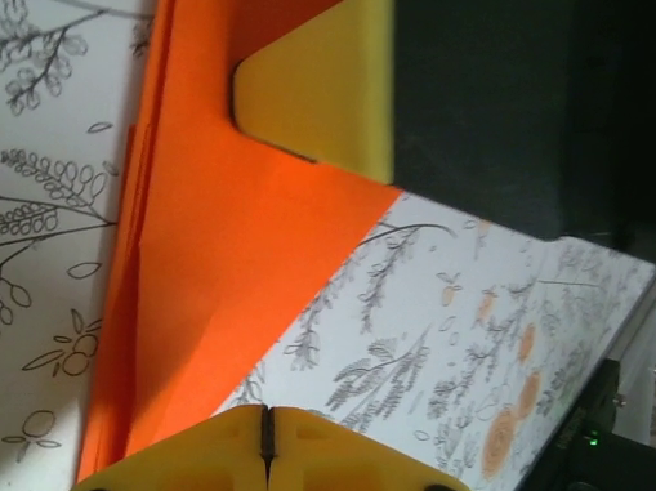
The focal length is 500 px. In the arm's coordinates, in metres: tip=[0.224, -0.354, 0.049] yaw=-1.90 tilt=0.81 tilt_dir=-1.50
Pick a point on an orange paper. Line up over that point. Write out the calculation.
Orange paper: at (236, 228)
Going straight down, the gripper lands at: (175, 383)
Gap right in the picture ~ 0.019 m
Gap up in the picture ~ 0.034 m
Picture right, in the arm's axes = (cos(yaw), sin(yaw)) = (cos(-1.90), sin(-1.90)) = (-0.323, -0.946)
Picture up, in the arm's axes = (-sin(yaw), cos(yaw)) = (0.946, -0.323)
Move = gap right * picture right + gap up * picture up = 0.019 * (-0.323, -0.946) + 0.034 * (0.946, -0.323) = (0.026, -0.029) m
Goal = tip + move = (0.224, -0.354) + (0.026, -0.029) = (0.250, -0.383) m
Distance to move = sqrt(0.026**2 + (-0.029)**2) = 0.039 m
Lined up before moving (within 0.02 m)? 0.039 >= 0.02, so no
